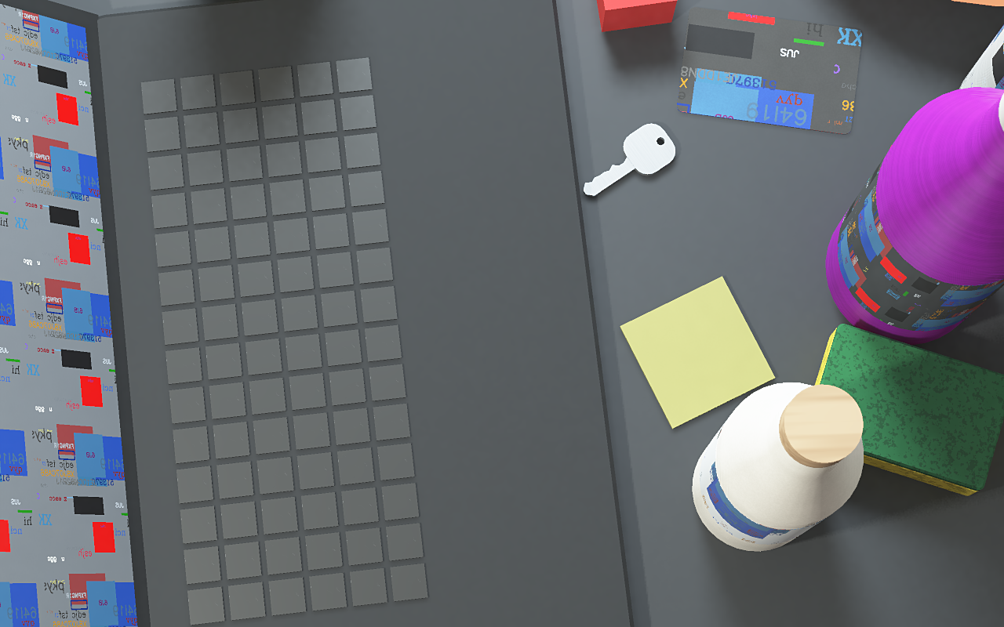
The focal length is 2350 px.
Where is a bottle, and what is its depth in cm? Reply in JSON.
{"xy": [780, 465], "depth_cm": 93.2}
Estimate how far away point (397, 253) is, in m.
1.124
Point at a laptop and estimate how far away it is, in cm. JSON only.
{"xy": [298, 321], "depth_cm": 111.7}
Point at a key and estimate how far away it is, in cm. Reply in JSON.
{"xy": [637, 157], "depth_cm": 114.2}
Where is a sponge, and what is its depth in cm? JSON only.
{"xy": [918, 407], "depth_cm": 109.5}
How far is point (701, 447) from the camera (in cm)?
112.0
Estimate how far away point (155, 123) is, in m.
1.134
